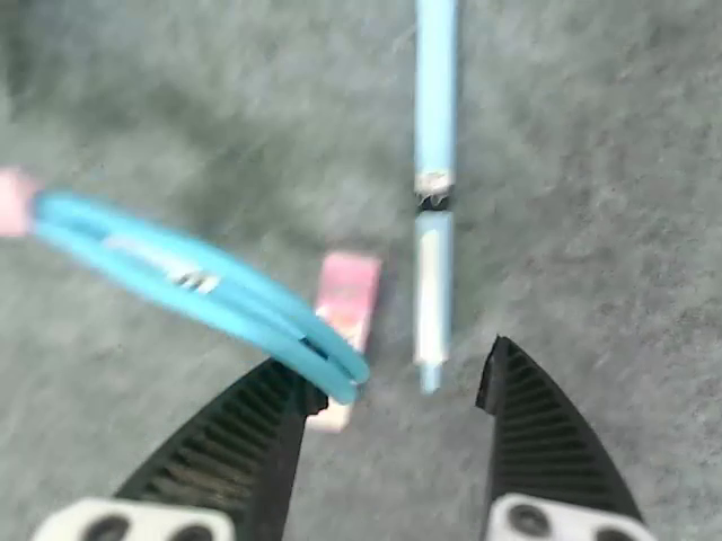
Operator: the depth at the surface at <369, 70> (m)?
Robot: 0.160 metres.
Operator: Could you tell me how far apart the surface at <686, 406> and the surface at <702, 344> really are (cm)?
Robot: 2.6 centimetres.
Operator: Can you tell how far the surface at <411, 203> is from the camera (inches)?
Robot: 6.7 inches.
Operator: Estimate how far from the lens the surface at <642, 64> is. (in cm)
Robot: 16.4 centimetres.
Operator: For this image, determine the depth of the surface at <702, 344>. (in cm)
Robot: 18.9 centimetres.
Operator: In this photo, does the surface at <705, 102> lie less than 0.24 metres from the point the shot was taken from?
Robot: Yes.
